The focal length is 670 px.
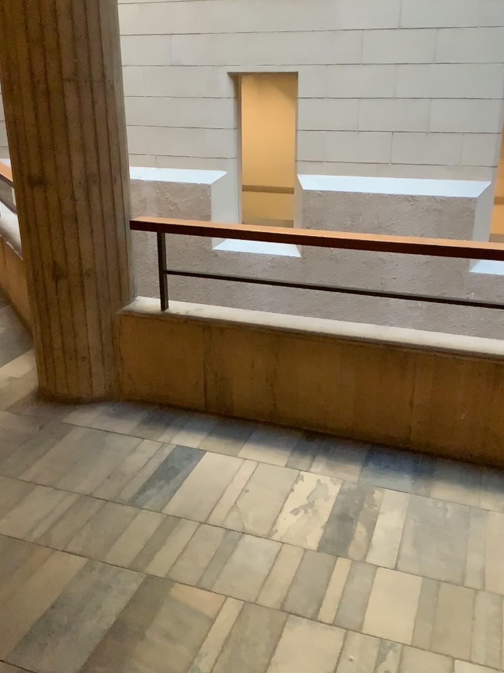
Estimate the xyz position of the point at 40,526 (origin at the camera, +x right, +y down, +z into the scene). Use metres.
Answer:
(-0.78, 0.70, 2.49)

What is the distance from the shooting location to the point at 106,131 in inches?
117

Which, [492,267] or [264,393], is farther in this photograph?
[264,393]

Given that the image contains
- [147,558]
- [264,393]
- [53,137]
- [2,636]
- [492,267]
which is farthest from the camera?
[264,393]

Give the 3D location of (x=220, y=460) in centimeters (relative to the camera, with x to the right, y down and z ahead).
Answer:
(-14, 53, 292)

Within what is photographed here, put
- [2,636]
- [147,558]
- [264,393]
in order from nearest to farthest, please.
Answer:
[2,636]
[147,558]
[264,393]

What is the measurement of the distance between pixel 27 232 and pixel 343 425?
1.72 m

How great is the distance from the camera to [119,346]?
337 centimetres

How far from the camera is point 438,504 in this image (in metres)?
2.62

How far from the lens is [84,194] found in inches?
119

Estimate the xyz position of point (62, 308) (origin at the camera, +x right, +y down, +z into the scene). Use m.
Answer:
(-0.90, -0.13, 3.16)

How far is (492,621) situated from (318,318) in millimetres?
1422

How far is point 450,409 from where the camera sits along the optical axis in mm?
2878

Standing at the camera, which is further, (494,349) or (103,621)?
(494,349)

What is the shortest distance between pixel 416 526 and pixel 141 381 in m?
1.53

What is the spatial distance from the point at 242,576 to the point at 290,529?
30 centimetres

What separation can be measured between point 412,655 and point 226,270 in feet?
5.92

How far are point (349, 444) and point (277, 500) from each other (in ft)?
1.79

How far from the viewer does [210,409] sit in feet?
10.8

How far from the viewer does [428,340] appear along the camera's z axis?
2.81 m

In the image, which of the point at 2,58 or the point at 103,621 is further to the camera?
the point at 2,58

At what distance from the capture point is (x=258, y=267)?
3106mm

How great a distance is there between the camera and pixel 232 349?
10.3 ft
